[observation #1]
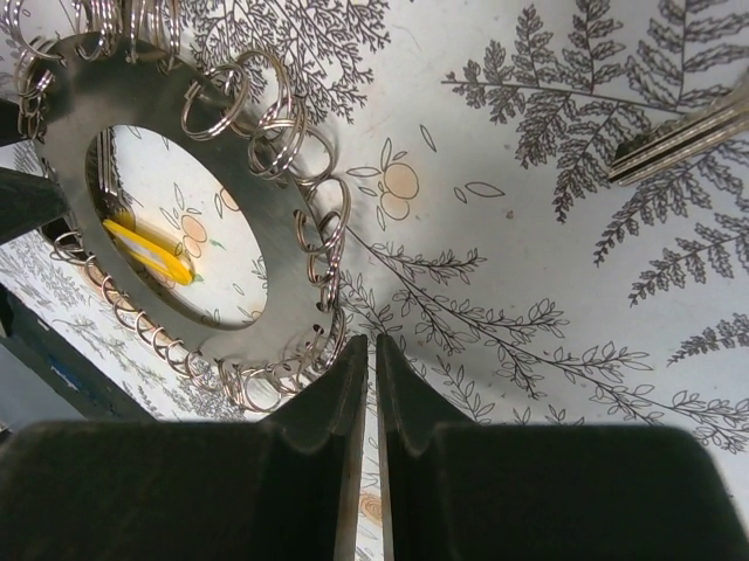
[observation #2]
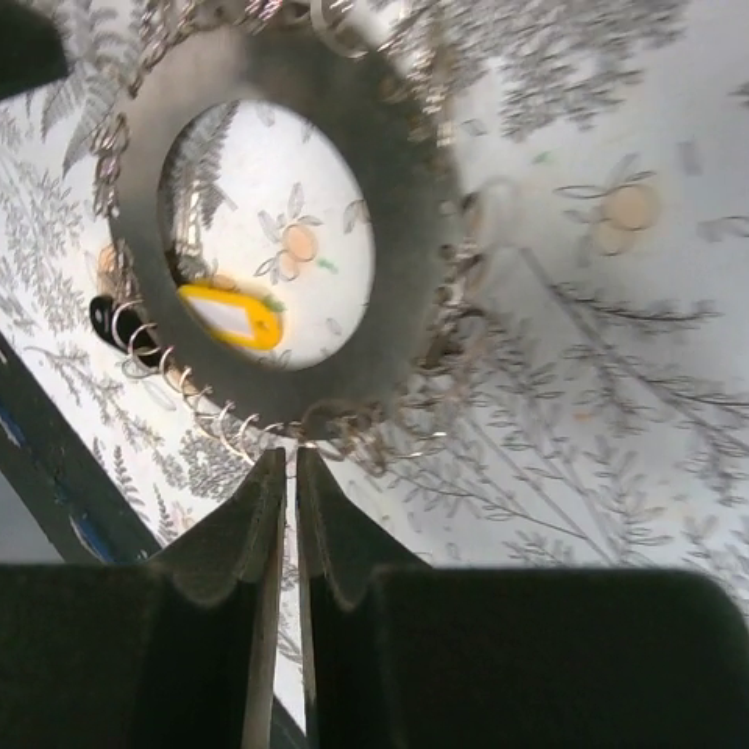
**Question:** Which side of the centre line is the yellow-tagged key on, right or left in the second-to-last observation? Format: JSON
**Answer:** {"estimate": "left"}

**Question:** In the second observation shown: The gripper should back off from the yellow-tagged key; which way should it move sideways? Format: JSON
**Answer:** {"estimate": "right"}

